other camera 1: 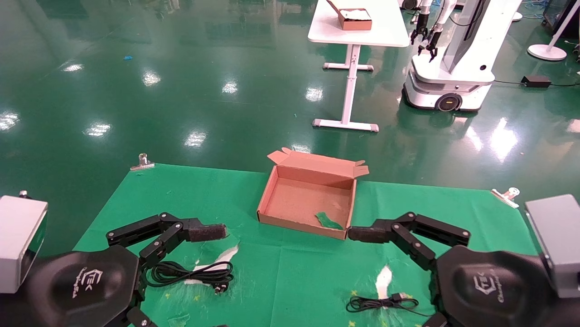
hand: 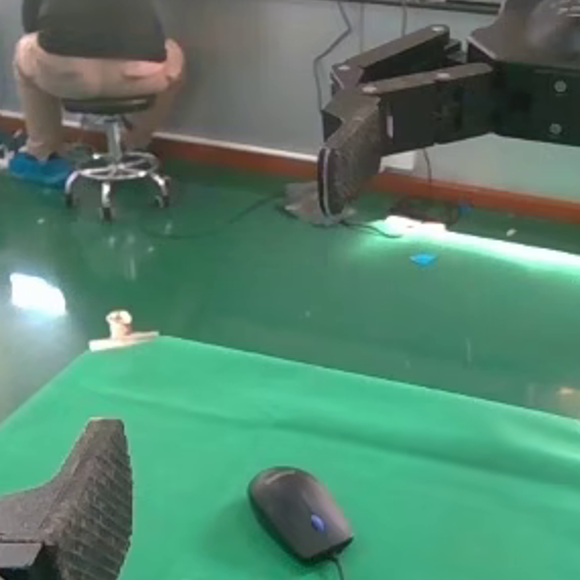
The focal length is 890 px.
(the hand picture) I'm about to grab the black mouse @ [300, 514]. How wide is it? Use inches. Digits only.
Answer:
2.4
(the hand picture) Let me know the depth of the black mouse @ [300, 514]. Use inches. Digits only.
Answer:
29.1
